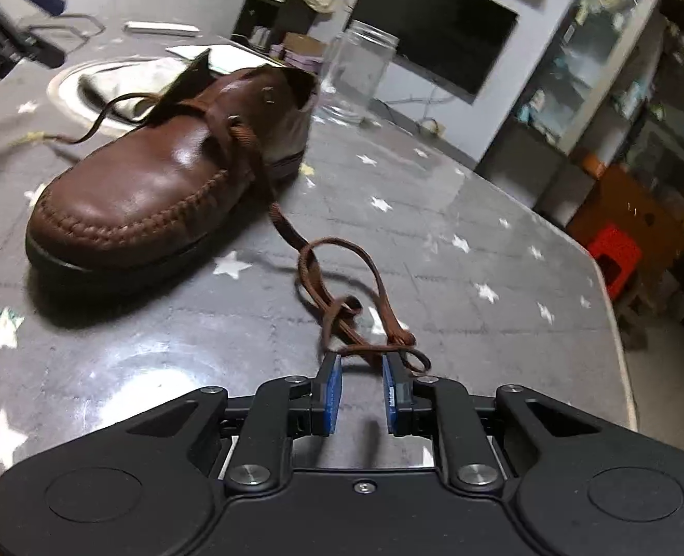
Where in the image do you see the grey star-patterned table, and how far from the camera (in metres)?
[468, 233], 0.372 metres

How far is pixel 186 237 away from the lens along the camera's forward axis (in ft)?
0.568

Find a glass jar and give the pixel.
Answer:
[359, 72]

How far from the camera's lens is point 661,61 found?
1395 mm

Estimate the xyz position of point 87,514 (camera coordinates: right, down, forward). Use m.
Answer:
(-0.035, 0.032, 0.037)

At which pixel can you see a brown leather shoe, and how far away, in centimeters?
(157,181), 15.7 centimeters

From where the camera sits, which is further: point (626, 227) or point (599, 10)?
point (626, 227)

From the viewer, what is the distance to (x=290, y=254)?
0.767 feet

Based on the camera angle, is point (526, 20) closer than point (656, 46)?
No

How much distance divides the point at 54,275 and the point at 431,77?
7.985ft

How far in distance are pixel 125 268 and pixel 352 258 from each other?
0.486 feet

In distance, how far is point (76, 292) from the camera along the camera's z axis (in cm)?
13.8

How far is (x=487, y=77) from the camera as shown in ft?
6.386

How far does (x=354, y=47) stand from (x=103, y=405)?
0.512m

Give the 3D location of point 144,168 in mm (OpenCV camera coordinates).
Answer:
(-91, -49, 156)

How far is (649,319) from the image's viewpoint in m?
1.736

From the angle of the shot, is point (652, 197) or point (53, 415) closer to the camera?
point (53, 415)

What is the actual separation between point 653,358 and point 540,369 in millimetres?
2625

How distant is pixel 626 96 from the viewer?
4.789ft

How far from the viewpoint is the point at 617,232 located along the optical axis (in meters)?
1.676
